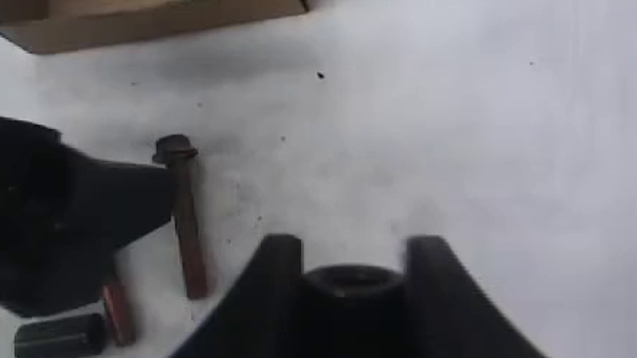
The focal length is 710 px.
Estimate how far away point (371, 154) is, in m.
0.325
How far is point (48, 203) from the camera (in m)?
0.207
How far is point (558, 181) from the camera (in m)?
0.306
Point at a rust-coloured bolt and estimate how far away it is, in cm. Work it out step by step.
Position in the image: (174, 148)
Endpoints: (173, 135), (187, 296)
Apparent size = √((187 − 173)² + (296 − 135)²) = 162 px
True size ≈ 7.5 cm
Depth = focal length × true size ÷ apparent size = 710 × 7.5 ÷ 162 = 32.9 cm
